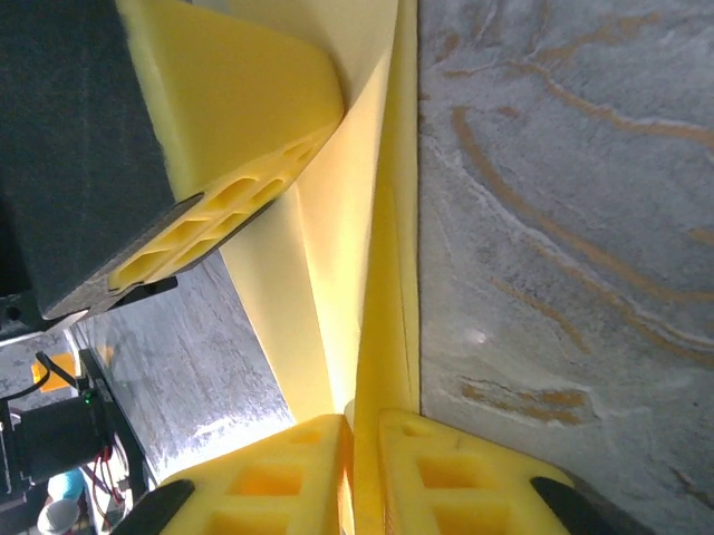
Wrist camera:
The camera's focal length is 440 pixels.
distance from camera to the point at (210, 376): 18.8 cm
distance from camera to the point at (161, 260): 9.5 cm
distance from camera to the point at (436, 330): 8.5 cm
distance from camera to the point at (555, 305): 6.6 cm
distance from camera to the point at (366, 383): 9.4 cm
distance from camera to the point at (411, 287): 8.7 cm
